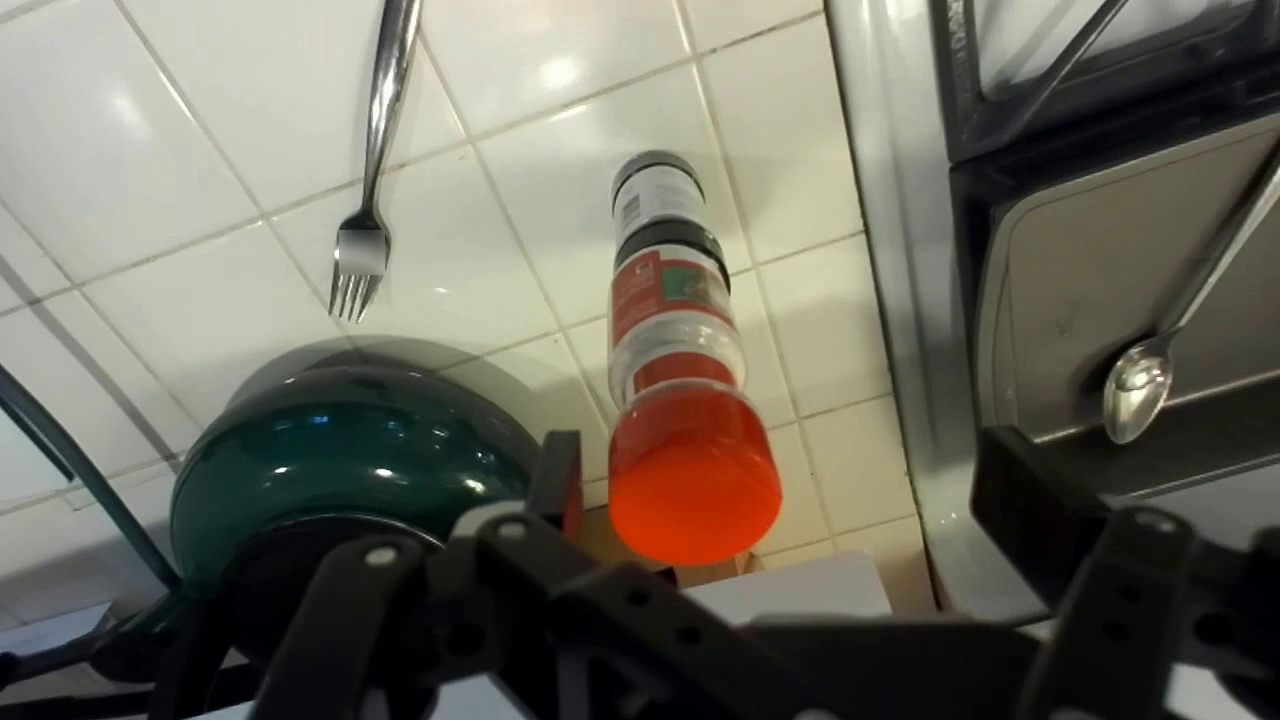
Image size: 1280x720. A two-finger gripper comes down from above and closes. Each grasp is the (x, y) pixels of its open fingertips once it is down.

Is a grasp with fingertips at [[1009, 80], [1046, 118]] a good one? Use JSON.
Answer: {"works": true}

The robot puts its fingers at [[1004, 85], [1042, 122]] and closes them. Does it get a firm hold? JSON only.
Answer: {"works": true}

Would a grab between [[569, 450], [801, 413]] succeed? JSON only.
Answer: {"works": true}

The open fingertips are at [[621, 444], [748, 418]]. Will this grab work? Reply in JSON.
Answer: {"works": false, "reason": "too_narrow"}

